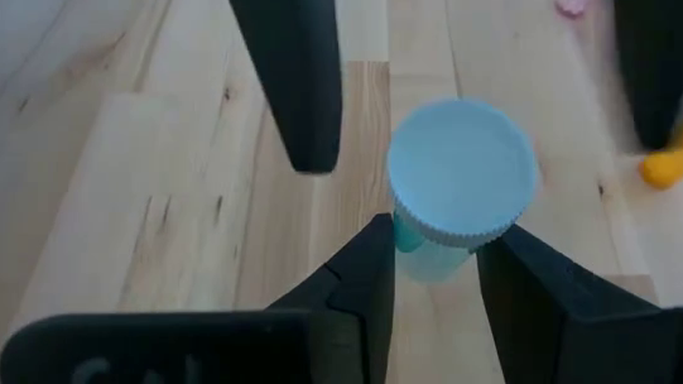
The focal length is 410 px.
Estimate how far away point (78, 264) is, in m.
0.20
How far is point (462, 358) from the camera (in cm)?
19.0
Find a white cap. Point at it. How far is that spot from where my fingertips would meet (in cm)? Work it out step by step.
Where the fingertips would meet: pixel (433, 231), depth ≈ 11.0 cm
White cap: pixel (462, 163), depth ≈ 7.3 cm
Forward = object depth - fingertip depth = 7.3 - 11.0 = -3.7 cm
Right of the fingertips ≈ 0.2 cm
Down from the fingertips ≈ -1.9 cm
Distance = √(forward² + right² + down²) = √((-3.7)² + 0.2² + (-1.9)²) = 4.2 cm
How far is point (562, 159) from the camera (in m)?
0.25
